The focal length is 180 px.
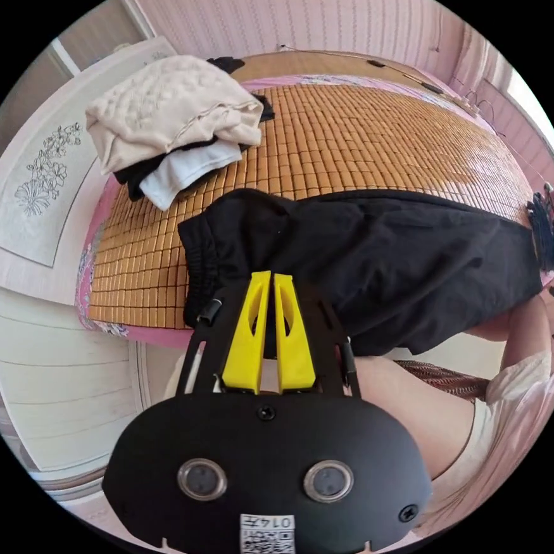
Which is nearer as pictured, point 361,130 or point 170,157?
point 170,157

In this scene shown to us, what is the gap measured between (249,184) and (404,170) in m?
0.371

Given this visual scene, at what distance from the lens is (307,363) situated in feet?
0.221

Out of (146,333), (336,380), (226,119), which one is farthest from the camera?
(146,333)

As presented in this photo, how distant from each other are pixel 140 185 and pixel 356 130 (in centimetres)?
54.0

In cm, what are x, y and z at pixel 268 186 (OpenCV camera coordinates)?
(-1.6, -18.5, 33.6)

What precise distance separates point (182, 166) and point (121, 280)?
12.49 inches

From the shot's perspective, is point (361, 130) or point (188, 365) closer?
point (188, 365)

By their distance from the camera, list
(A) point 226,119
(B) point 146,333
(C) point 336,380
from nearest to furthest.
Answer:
(C) point 336,380 → (A) point 226,119 → (B) point 146,333

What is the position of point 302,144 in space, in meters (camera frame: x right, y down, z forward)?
(0.063, -0.320, 0.358)

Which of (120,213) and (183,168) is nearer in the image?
(183,168)

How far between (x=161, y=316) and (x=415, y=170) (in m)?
0.672

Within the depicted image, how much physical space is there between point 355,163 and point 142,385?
4.824 ft

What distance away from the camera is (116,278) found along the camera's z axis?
0.349m

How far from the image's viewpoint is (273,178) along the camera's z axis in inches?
13.39

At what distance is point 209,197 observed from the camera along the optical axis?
350mm

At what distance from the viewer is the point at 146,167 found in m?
0.219

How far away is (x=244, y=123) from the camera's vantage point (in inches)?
10.26

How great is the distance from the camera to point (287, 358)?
0.069 m

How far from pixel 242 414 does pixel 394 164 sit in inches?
20.03

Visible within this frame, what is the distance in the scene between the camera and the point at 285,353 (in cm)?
7.1

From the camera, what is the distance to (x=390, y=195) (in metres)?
0.276

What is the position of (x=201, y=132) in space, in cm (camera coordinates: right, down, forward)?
(-11.9, -23.1, 21.0)
